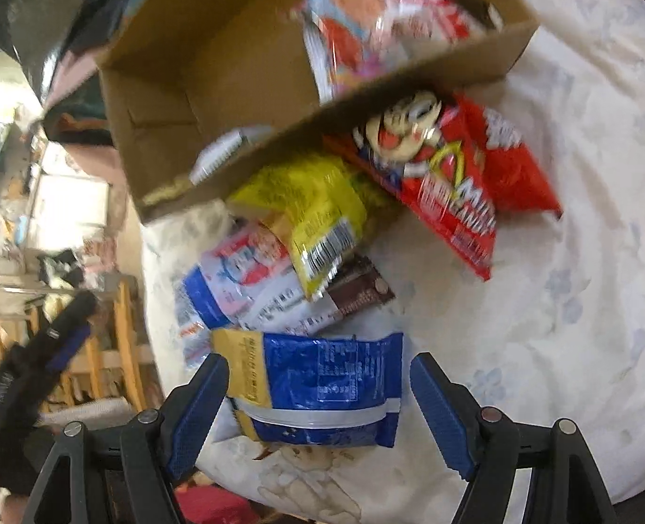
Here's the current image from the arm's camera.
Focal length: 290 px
Looking through the camera, the blue-and-yellow packet at (326,383) is about 0.137 m away.
The distance separating the spot at pixel (491,217) and the spot at pixel (392,151) is roughly 0.052 m.
The box at (218,87) appears at a camera distance of 0.241 m.
Ranking the yellow bag at (312,209) and the spot at pixel (491,217) by depth, the farther comes out as the yellow bag at (312,209).
In camera coordinates, the spot at pixel (446,153) has a depth of 0.101 m.
Measured from the camera, the closer of the spot at pixel (423,398) and the spot at pixel (109,318) is the spot at pixel (423,398).
